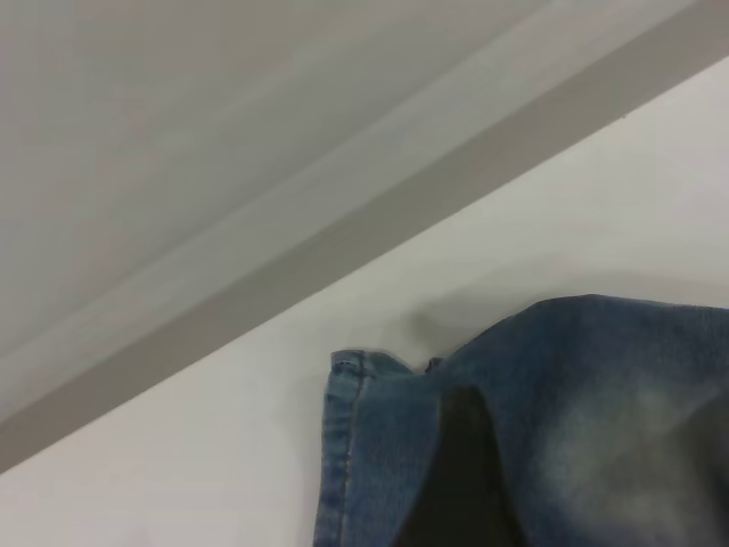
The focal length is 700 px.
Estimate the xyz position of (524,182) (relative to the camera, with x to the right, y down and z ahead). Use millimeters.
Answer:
(89, -58, 411)

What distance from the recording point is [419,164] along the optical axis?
17.29 inches

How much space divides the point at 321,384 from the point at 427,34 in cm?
22.0

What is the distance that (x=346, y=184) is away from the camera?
44.0cm

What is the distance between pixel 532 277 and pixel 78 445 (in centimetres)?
29.0

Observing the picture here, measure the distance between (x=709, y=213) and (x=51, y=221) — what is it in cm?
37.6

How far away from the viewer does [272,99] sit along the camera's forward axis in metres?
0.414

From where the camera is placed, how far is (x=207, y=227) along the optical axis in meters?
0.436

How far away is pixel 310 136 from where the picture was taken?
42.5cm

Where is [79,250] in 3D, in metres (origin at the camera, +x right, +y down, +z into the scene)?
(-0.182, -0.020, 0.436)

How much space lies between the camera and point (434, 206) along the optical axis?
424 millimetres

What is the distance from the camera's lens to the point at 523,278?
1.311 feet

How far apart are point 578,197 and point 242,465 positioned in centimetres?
24.9

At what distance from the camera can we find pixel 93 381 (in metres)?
0.445
